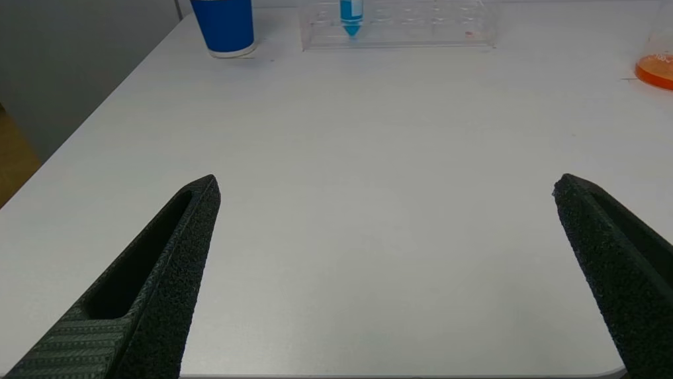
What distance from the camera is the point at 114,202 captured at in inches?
13.05

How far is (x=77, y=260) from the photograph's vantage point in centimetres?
28.8

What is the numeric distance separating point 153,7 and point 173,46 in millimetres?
197

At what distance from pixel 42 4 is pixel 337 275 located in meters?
0.774

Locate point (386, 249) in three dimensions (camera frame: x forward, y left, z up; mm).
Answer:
(275, -32, -39)

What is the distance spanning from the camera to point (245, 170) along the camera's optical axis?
35.1cm

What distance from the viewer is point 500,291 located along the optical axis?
0.802 ft

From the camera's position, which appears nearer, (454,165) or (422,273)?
(422,273)

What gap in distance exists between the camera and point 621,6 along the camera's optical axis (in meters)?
0.616

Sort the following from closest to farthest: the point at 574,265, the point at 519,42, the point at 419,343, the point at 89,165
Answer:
the point at 419,343, the point at 574,265, the point at 89,165, the point at 519,42

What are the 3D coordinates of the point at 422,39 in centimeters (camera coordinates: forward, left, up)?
(53.9, -10.9, 19.0)

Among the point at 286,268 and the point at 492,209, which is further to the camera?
the point at 492,209

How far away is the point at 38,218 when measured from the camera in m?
0.325

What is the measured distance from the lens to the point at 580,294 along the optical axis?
0.780 feet

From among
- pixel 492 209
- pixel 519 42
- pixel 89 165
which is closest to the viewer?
pixel 492 209

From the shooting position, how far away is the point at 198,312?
249mm

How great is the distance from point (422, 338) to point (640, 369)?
15.2 centimetres

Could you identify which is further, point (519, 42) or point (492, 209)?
point (519, 42)

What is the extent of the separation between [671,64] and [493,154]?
22.4 cm

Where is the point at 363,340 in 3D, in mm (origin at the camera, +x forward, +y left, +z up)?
(227, -15, -81)

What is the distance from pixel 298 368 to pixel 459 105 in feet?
0.961

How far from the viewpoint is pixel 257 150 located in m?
0.372

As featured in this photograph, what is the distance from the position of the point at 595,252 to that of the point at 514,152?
26.6 cm
